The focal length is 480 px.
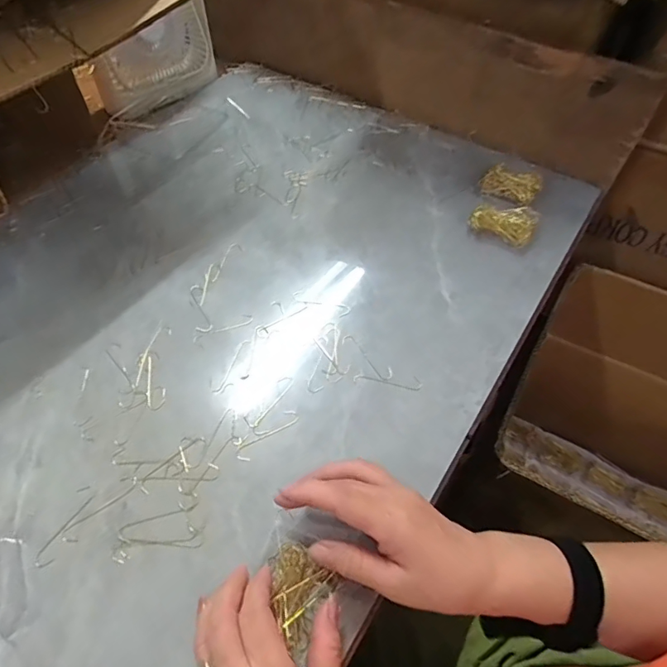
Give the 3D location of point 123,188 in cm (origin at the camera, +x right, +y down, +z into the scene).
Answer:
(-27.2, -18.8, 62.4)

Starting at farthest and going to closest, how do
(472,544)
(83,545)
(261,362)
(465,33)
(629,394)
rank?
(629,394) → (465,33) → (261,362) → (83,545) → (472,544)

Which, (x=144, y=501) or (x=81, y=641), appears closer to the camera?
(x=81, y=641)

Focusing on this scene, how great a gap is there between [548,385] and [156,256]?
68.7cm

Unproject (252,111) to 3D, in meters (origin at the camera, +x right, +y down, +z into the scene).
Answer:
(-0.125, -0.343, 0.744)

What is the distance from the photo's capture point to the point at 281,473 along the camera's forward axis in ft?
1.31

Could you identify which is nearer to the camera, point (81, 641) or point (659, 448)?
point (81, 641)

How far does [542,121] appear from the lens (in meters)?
0.65

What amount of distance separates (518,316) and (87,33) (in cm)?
49.6

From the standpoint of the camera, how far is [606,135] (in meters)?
0.60

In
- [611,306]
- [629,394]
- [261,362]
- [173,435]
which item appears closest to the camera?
[173,435]

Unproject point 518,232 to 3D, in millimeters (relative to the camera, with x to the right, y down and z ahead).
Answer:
(216, -119, 564)

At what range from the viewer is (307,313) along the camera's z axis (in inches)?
19.75

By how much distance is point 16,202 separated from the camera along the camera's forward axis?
23.92 inches

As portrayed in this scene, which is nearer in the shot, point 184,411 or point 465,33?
point 184,411

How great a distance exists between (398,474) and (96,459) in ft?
0.84

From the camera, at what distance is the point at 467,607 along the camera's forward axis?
31.1 cm

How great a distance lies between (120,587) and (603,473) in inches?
33.95

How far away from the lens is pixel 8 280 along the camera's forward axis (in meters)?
0.53

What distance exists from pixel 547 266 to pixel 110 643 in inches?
21.39

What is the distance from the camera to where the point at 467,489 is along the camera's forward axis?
0.53 m

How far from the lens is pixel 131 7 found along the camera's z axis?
46.0 cm

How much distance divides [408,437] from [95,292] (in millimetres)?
360
